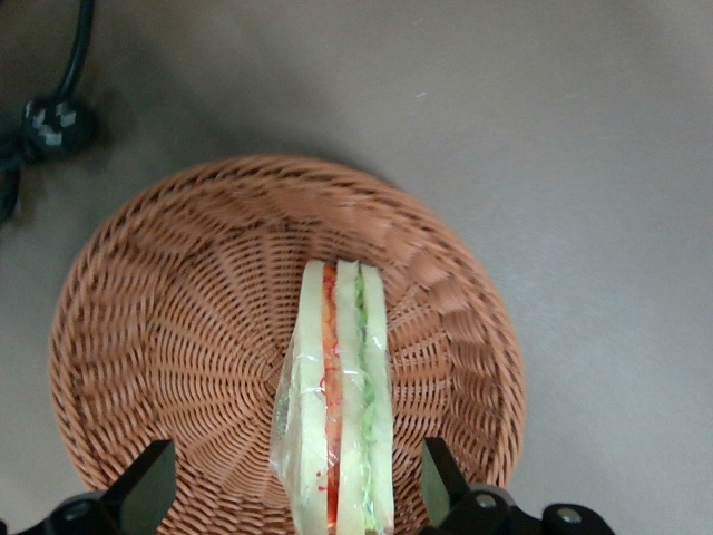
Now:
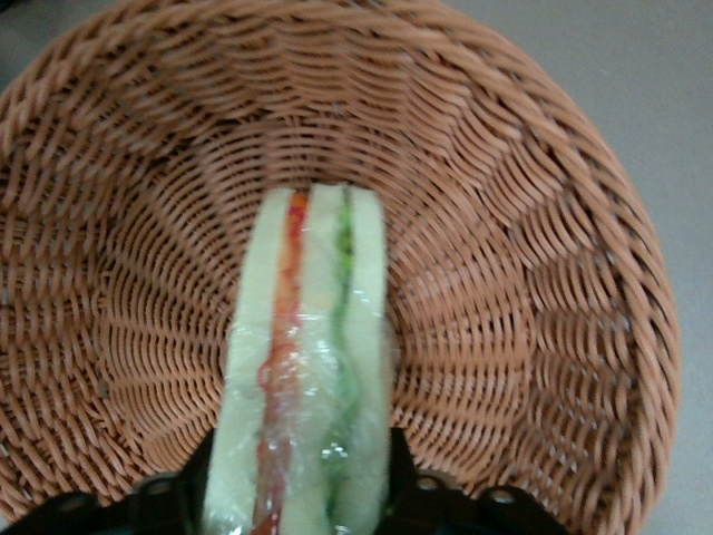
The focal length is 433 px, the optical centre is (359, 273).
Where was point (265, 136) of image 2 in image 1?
[262, 238]
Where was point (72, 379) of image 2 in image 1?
[134, 409]
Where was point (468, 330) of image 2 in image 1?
[406, 357]
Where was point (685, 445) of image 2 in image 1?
[553, 418]
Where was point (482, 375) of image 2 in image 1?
[418, 385]
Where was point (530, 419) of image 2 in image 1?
[452, 411]
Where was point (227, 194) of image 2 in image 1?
[240, 277]
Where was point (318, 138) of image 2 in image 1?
[298, 239]
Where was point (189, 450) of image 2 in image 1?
[222, 453]
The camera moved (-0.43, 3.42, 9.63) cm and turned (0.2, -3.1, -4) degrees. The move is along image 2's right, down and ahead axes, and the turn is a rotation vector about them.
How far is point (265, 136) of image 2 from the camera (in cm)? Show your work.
Same point in image 1: (262, 238)
Lens distortion: small
Corrected for the turn = (262, 238) rotated by (-0.2, 3.1, 4) degrees = (289, 234)
Parallax in y = 234 - 136 = 98 px
Pixels from centre = 234 - 273 = -39 px
Depth = (focal length × move down - pixels from centre × move ahead) / parallax = (433 × 3.42 - (-39) × 9.63) / 98 = (1480.86 - (-375.57)) / 98 = 1856.43 / 98 = 18.9 cm
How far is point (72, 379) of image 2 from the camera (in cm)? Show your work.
Same point in image 1: (134, 409)
Lens distortion: small
Corrected for the turn = (134, 409) rotated by (-0.2, 3.1, 4) degrees = (154, 392)
Parallax in x = 154 - 72 = 82 px
Pixels from centre = 154 - 359 = -205 px
Depth = (focal length × move right - pixels from centre × move ahead) / parallax = (433 × (-0.43) - (-205) × 9.63) / 82 = (-186.19 - (-1974.15)) / 82 = 1787.96 / 82 = 21.8 cm
